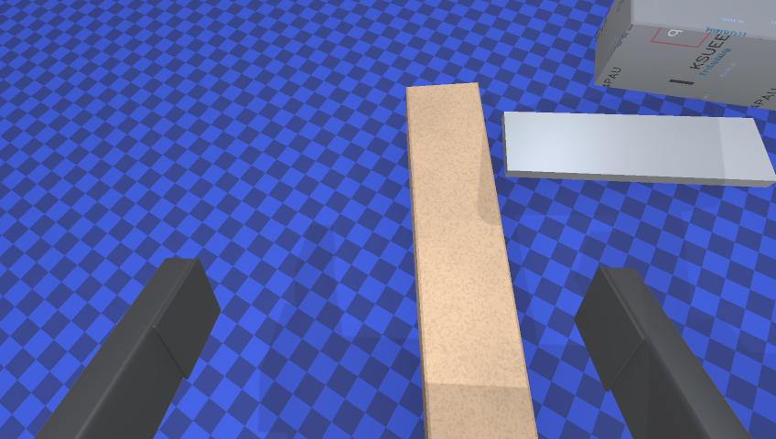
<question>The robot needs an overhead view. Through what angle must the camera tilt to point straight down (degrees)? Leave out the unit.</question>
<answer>25</answer>
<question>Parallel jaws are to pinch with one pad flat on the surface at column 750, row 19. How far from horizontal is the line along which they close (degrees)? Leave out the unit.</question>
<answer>90</answer>
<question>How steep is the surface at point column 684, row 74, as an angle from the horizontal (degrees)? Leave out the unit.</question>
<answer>90</answer>
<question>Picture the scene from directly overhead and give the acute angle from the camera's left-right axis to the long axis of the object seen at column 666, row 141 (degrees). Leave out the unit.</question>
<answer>5</answer>
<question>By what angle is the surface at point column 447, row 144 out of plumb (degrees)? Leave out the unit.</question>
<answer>90</answer>
